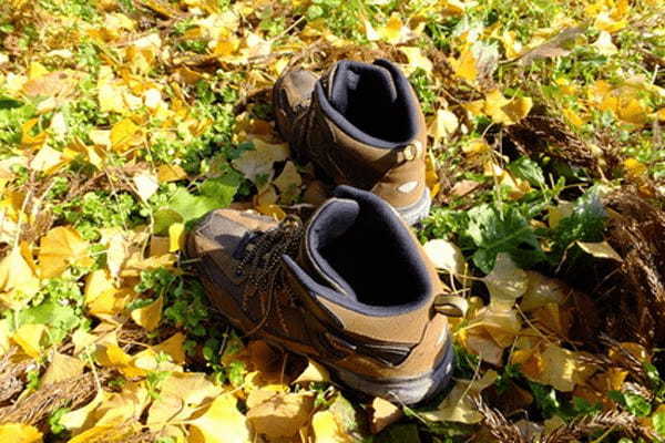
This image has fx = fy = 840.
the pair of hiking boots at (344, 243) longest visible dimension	295 millimetres
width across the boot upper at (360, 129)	129 millimetres
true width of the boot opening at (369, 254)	77 millimetres
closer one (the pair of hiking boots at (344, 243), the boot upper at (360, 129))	the pair of hiking boots
